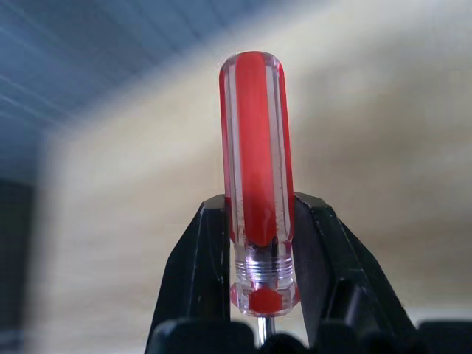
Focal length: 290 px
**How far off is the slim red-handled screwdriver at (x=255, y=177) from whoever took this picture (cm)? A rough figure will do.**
Close to 9 cm.

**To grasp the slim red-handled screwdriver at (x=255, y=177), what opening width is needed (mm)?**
Roughly 22 mm.

